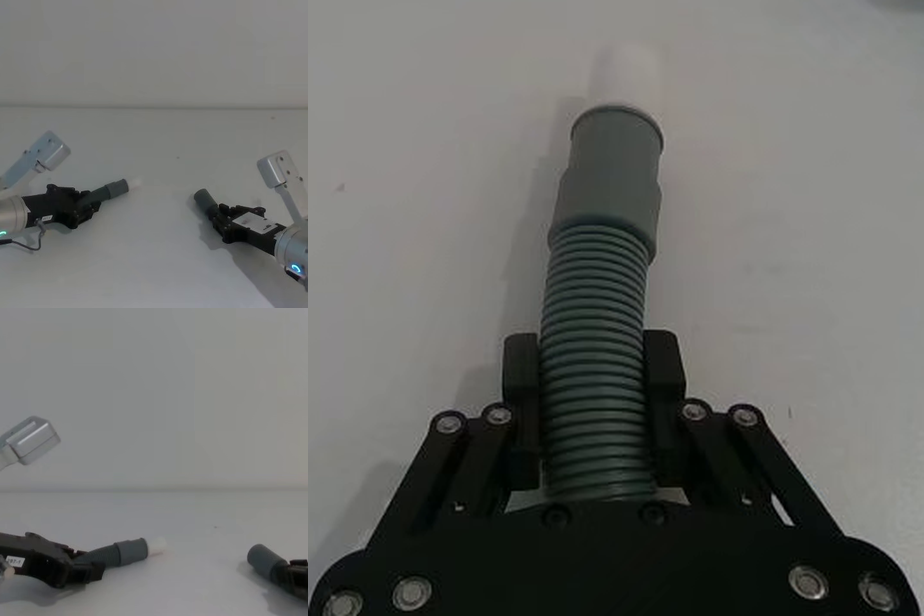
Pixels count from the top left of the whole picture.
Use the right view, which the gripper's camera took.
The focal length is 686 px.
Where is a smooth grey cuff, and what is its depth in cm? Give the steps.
Position in the image: (611, 184)
Opposite edges: (566, 169), (661, 191)
Span in pixels = sqrt((661 - 566)**2 + (191 - 169)**2) = 98 px
Real span ~ 2.3 cm
Depth = focal length * real span / span in pixels = 686 * 2.3 / 98 = 16.1 cm
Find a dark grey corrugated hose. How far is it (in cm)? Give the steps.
Position in the image: (595, 316)
Opposite edges: (543, 302), (644, 304)
Span in pixels = sqrt((644 - 543)**2 + (304 - 302)**2) = 101 px
Real span ~ 2.2 cm
Depth = focal length * real span / span in pixels = 686 * 2.2 / 101 = 14.9 cm
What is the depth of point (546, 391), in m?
0.144
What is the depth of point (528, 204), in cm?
18.1
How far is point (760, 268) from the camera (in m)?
0.159
